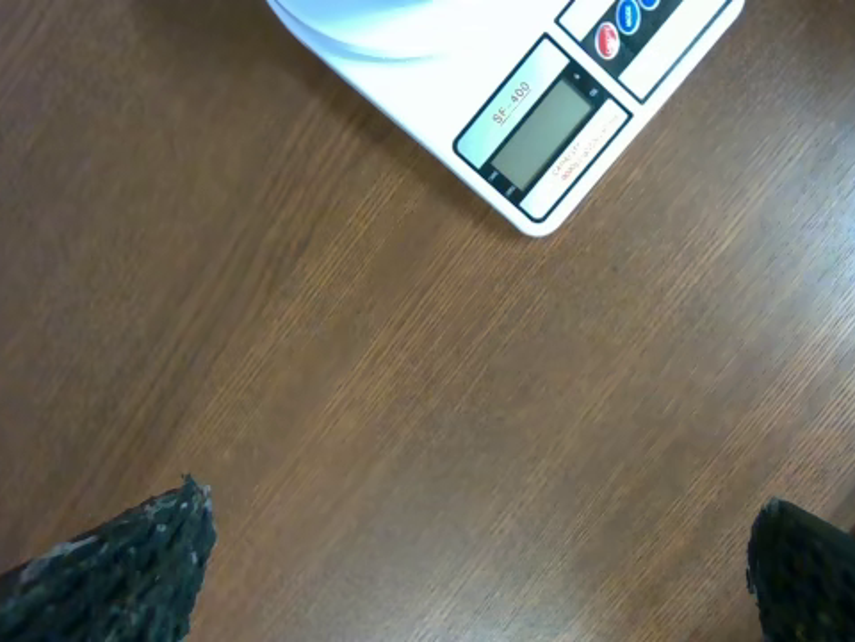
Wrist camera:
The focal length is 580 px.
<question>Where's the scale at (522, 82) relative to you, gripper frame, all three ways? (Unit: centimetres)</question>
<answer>That's 1.5 cm right, 5.4 cm up and 21.5 cm forward.</answer>
